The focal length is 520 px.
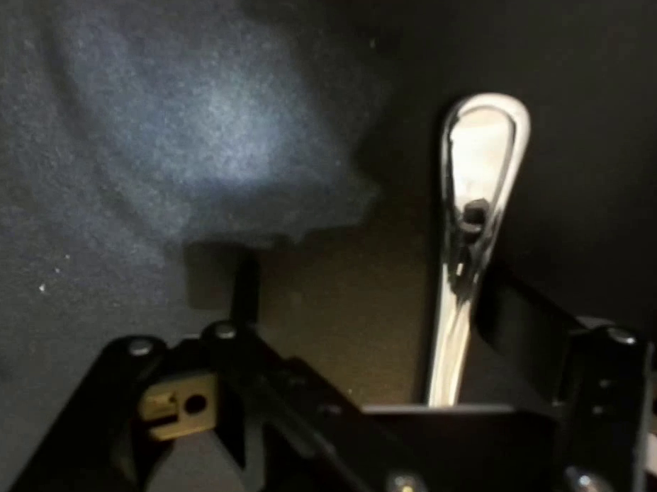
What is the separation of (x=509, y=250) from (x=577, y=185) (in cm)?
2.6

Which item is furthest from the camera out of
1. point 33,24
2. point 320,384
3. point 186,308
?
point 186,308

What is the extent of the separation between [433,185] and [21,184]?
0.121 meters

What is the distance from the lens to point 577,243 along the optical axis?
160mm

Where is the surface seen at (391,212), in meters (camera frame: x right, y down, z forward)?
(0.018, -0.010, 0.154)

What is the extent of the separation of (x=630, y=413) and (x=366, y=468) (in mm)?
49

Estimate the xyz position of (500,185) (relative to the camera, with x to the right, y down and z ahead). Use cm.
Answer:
(4.7, -1.7, 14.9)

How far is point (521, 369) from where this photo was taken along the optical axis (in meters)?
0.143

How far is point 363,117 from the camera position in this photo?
5.70 inches

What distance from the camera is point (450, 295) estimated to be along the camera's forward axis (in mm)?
161

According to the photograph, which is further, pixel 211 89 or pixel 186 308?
pixel 186 308

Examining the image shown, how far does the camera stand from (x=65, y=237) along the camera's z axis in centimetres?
15.3

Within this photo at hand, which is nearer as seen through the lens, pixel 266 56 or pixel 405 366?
pixel 266 56

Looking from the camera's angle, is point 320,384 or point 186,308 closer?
point 320,384

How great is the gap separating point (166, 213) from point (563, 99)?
0.377 ft

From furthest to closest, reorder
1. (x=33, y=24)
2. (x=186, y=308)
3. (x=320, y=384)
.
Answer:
(x=186, y=308), (x=33, y=24), (x=320, y=384)

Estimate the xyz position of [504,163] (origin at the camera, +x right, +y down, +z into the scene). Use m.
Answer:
(0.048, -0.023, 0.148)

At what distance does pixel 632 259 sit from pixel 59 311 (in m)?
0.177

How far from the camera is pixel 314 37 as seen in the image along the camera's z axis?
13.7 cm

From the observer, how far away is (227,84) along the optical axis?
140 millimetres

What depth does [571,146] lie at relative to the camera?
15.0cm

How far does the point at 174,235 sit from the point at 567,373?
109mm

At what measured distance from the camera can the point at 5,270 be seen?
0.512 ft
